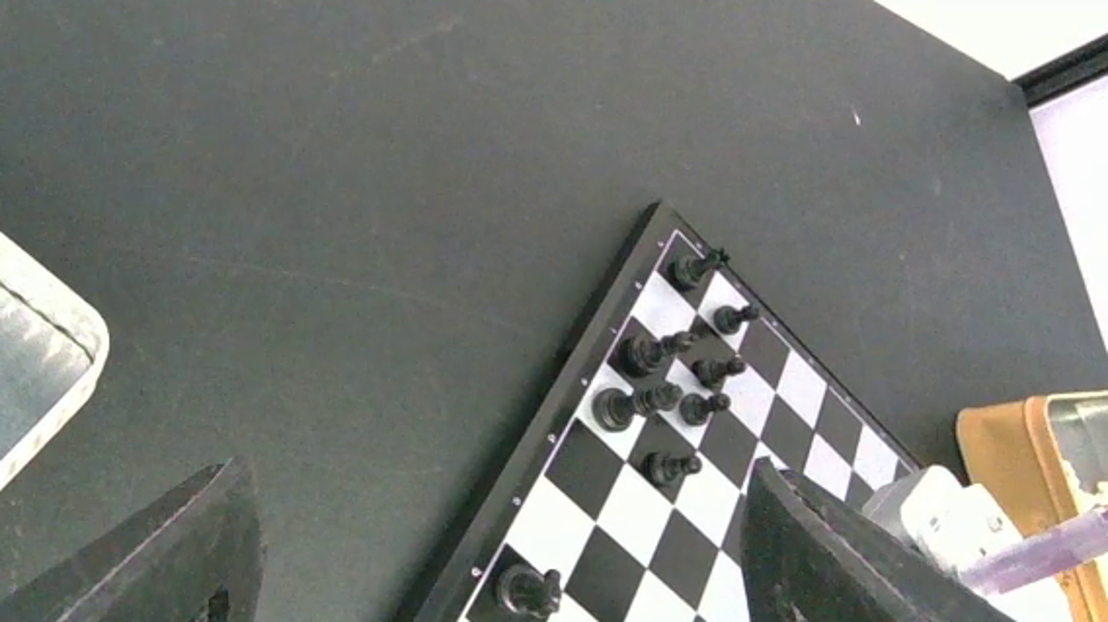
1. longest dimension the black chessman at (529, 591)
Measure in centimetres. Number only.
2.5
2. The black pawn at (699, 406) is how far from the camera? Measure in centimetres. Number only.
35.7
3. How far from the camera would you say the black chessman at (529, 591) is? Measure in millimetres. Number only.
287
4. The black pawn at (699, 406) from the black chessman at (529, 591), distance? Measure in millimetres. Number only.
121
